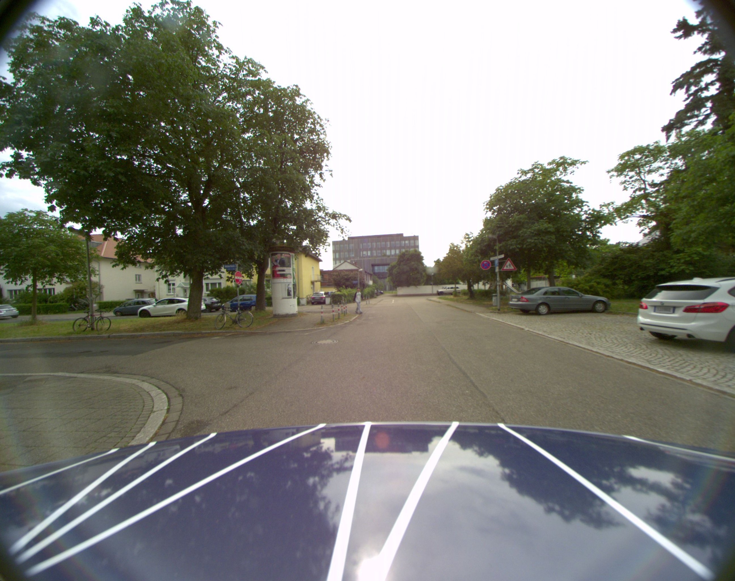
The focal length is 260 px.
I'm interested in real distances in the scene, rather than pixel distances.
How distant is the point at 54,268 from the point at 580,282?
121 feet

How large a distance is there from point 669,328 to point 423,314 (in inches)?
427

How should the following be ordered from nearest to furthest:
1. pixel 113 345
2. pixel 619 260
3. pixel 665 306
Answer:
pixel 665 306 < pixel 113 345 < pixel 619 260

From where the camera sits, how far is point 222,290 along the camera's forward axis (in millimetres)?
29452

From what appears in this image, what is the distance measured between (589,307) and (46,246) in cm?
2901

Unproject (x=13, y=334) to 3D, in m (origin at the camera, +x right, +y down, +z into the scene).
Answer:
(-17.40, 2.00, 12.63)

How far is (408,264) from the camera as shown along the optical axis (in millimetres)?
54053

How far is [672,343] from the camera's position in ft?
21.9

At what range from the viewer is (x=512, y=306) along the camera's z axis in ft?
45.3

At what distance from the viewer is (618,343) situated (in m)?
7.25

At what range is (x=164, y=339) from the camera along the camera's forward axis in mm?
10718

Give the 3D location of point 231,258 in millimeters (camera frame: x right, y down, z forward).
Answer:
(-6816, -1751, 12820)

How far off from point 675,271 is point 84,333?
33.1m

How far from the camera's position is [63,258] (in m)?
15.4

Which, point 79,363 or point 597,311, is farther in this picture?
point 597,311

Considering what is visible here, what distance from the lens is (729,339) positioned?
5243mm

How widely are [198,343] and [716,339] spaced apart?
45.0 feet

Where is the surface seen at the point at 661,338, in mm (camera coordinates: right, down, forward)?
(6972, 1086, 6160)

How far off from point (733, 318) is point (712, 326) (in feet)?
1.19

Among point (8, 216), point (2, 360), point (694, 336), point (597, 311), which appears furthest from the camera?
point (8, 216)

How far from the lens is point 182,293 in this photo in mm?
33500

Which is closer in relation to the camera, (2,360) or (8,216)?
(2,360)

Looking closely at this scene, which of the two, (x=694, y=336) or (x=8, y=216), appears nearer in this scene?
(x=694, y=336)
